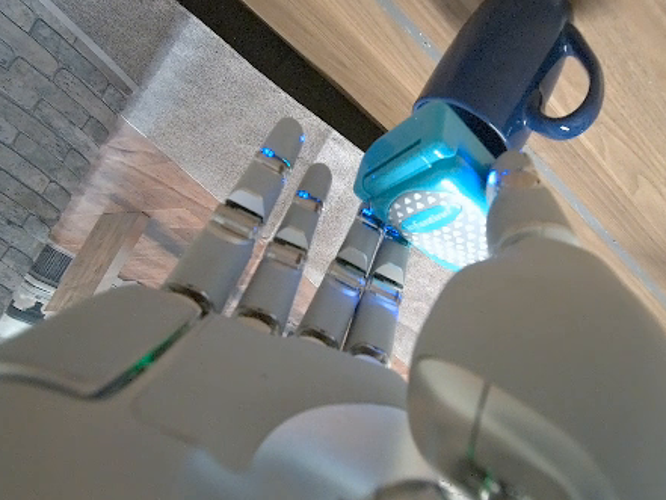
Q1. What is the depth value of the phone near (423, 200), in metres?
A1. 0.132 metres.

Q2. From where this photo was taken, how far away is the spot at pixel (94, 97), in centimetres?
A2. 48.0 centimetres.

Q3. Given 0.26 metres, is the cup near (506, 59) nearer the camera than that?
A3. Yes.

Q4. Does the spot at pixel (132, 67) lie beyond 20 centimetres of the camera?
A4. Yes.

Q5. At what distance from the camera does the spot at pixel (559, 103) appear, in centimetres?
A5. 28.6 centimetres.

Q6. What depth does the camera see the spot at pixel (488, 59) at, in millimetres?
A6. 206 millimetres.

